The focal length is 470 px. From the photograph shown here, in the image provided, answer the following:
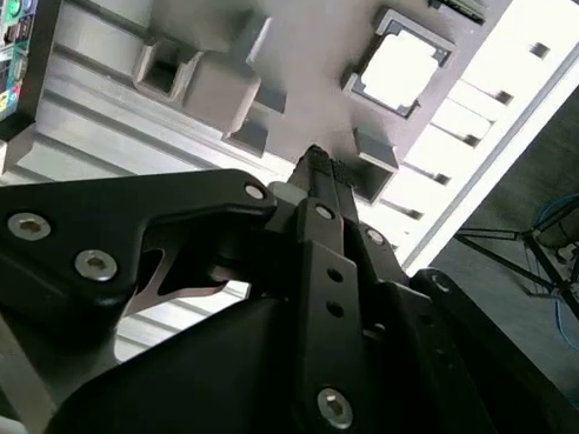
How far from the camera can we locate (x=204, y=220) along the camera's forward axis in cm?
9.9

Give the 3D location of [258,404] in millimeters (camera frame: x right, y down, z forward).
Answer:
(-4, 27, 67)

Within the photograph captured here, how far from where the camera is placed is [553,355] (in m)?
1.66

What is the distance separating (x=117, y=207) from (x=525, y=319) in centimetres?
174.1

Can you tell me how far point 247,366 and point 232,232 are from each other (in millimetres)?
40

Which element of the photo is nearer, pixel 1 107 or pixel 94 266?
pixel 94 266

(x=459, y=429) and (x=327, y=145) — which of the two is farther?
(x=327, y=145)

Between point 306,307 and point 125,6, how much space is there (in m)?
0.32

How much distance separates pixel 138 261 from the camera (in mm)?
77

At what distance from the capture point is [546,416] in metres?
0.09

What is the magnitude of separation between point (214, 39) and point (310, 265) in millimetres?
283

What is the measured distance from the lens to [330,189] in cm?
14.1

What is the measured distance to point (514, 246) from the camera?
133.7cm

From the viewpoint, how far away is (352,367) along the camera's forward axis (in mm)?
72

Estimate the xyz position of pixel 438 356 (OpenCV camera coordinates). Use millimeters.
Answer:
(26, 25, 83)

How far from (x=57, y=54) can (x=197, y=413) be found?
36.1cm

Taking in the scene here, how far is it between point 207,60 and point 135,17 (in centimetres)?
16.4

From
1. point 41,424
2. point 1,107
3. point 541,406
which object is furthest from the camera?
point 1,107

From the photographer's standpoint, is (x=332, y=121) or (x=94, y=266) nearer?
(x=94, y=266)

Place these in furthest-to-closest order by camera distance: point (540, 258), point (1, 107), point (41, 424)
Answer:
point (540, 258) → point (1, 107) → point (41, 424)

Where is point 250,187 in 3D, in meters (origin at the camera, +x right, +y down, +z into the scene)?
(-0.010, -0.007, 0.113)

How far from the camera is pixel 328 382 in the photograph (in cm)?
6.7

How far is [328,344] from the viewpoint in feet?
0.24
